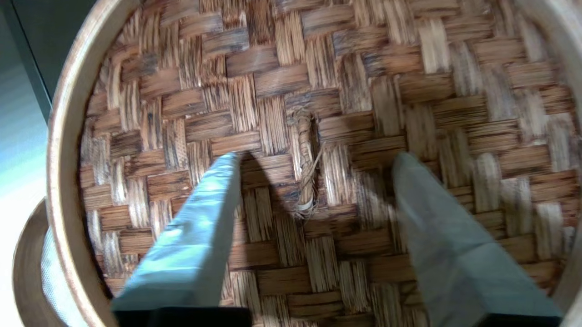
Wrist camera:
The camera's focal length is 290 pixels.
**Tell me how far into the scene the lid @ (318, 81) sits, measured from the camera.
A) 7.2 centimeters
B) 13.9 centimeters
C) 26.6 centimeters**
B)

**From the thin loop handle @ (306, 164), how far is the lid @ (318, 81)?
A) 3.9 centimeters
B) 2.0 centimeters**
A)

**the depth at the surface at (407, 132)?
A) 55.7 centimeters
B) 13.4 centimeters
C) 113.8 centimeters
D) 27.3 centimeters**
B)

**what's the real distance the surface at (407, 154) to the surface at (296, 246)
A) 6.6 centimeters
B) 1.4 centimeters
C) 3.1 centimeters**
A)

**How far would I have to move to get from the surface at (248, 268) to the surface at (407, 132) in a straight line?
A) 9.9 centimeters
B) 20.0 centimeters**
A)

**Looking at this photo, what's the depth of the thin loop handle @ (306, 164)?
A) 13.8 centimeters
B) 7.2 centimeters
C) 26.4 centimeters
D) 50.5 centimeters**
A)

